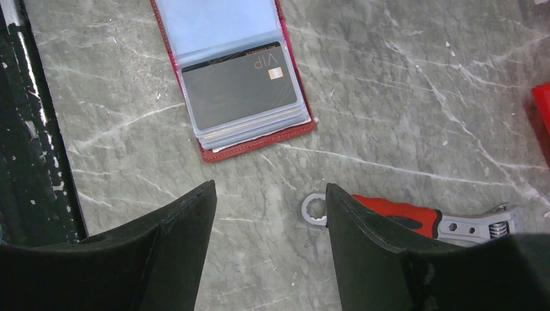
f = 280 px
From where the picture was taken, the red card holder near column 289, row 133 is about 25 centimetres away.
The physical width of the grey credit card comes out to 5 centimetres.
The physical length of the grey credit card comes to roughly 8 centimetres.
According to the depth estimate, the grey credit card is 23 centimetres from the camera.
